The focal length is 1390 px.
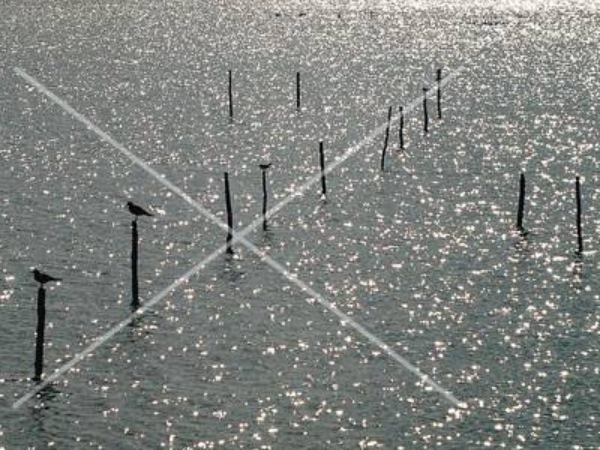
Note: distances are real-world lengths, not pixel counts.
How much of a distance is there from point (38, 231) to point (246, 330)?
1764cm

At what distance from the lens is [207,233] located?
60.9 metres

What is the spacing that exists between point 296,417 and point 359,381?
3.87 metres

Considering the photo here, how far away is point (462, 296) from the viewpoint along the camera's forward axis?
165 ft

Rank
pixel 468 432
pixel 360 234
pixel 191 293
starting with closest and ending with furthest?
pixel 468 432 → pixel 191 293 → pixel 360 234

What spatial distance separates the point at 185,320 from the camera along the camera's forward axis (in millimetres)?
46692

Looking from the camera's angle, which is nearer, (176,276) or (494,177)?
(176,276)

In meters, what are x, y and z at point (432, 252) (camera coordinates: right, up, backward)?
(5.48, -1.15, -57.64)

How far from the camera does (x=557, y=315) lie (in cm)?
4753

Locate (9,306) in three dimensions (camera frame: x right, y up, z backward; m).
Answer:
(-9.97, -2.81, -47.27)

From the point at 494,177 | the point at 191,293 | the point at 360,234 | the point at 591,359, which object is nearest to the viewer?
the point at 591,359

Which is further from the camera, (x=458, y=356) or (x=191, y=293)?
(x=191, y=293)

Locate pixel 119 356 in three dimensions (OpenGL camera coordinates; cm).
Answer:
(-552, -401, -4217)

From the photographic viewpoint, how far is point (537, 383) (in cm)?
3996

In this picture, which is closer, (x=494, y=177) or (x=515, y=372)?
(x=515, y=372)

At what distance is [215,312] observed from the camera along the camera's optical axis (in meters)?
47.7

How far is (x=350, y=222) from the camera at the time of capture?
6423 centimetres

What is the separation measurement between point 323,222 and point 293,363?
22.8 meters

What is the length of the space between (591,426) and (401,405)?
509cm

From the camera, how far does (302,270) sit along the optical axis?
5401 cm

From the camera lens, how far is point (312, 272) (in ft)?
177

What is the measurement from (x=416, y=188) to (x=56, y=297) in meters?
29.8

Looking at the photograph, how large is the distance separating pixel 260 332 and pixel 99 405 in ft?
29.4
